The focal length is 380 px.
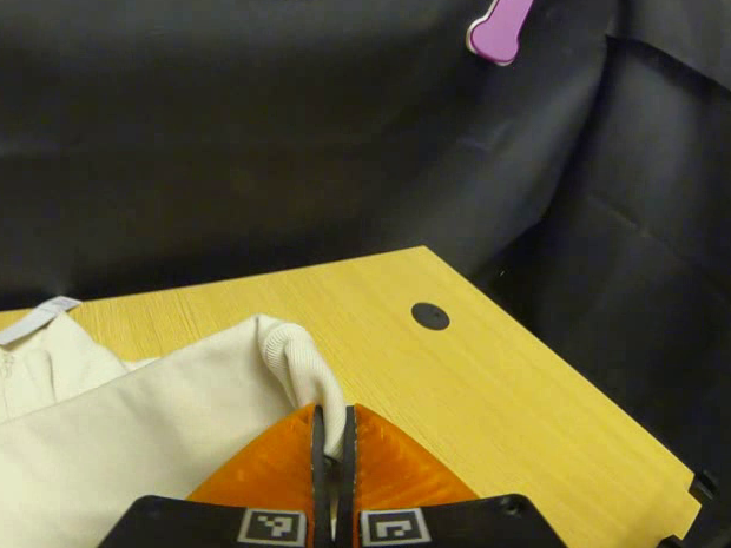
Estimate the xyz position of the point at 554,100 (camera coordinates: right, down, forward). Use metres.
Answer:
(0.338, -0.335, 0.535)

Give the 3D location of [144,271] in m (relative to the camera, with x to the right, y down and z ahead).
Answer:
(-0.218, 0.000, 0.328)

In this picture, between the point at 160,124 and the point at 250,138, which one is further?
the point at 250,138

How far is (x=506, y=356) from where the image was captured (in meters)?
0.42

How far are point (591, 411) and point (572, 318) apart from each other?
383mm

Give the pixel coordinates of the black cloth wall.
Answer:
[178,140]

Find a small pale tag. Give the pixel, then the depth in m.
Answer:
[34,322], 0.243 m

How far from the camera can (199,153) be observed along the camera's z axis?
0.919ft

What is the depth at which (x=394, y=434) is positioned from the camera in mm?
118

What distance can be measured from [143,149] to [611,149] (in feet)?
2.46

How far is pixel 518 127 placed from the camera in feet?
1.77

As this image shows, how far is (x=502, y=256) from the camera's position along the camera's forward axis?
716 mm

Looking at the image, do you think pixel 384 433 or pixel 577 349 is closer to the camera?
pixel 384 433

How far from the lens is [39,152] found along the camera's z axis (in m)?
0.19

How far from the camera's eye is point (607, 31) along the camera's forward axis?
0.48 meters

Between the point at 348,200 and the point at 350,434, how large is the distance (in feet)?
1.15

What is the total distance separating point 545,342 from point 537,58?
0.64 m

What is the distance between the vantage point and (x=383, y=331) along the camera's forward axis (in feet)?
1.31

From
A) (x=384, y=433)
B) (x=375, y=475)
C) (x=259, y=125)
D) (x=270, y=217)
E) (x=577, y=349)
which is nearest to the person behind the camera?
(x=375, y=475)
